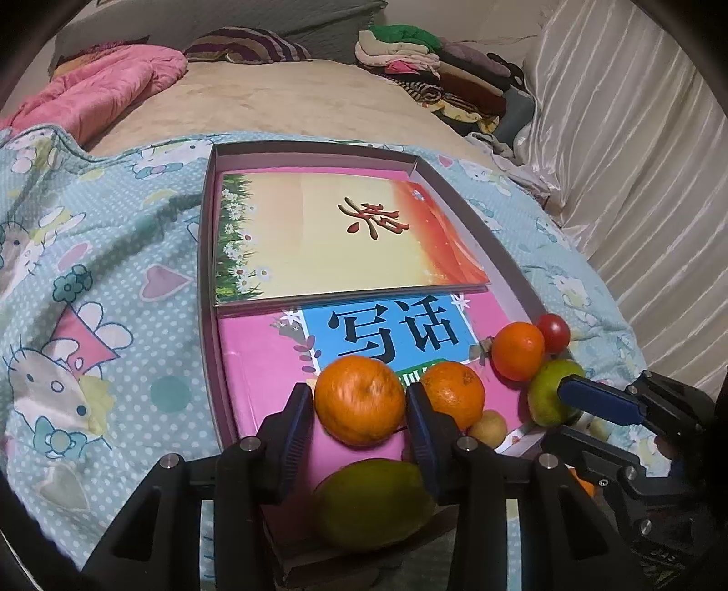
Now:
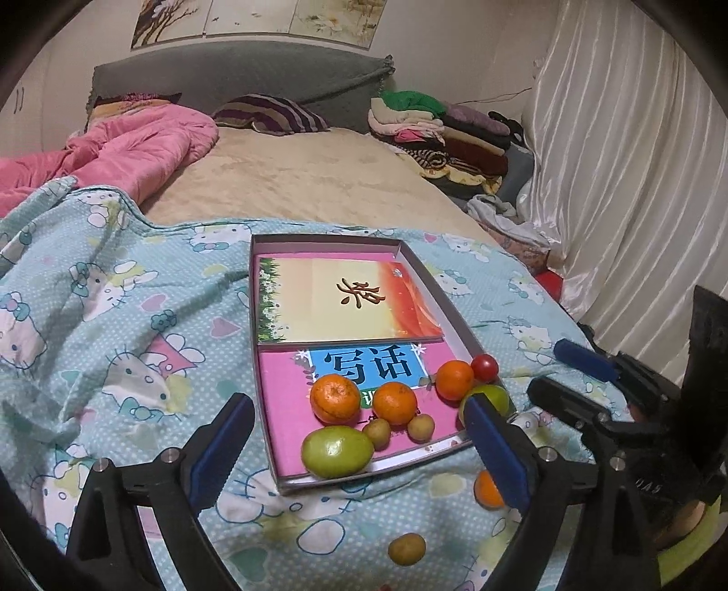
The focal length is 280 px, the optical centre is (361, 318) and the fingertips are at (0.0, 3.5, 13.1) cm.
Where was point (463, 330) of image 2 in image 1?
[515, 276]
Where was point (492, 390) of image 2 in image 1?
[572, 367]
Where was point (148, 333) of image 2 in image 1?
[50, 309]
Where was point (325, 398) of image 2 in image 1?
[349, 405]
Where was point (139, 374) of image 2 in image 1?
[43, 380]
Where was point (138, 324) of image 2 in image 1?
[40, 296]
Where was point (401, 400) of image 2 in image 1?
[468, 396]
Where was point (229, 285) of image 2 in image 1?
[177, 216]
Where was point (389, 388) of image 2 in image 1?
[446, 375]
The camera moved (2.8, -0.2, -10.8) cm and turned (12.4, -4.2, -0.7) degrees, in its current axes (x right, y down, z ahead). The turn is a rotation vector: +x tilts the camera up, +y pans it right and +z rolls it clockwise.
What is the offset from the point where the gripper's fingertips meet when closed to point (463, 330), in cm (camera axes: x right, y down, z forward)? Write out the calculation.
Same point in image 1: (515, 276)
Lens distortion: too large to triangulate
Depth by eye: about 31.1 cm
Right of the camera: about 11.9 cm
Down from the camera: about 1.5 cm
From the fingertips = (right, down, depth) - fingertips = (11.9, 1.5, 31.1) - (0.0, 3.5, 13.1) = (11.9, -2.0, 18.0) cm
Between the fingers? no
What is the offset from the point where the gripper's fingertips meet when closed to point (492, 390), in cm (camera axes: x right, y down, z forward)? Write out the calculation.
Same point in image 1: (572, 367)
Lens distortion: too large to triangulate
Depth by eye: about 22.7 cm
Right of the camera: about 11.9 cm
Down from the camera: about 6.5 cm
From the fingertips = (right, down, depth) - fingertips = (11.9, 6.5, 22.7) - (0.0, 3.5, 13.1) = (11.9, 3.0, 9.6) cm
Between the fingers? no
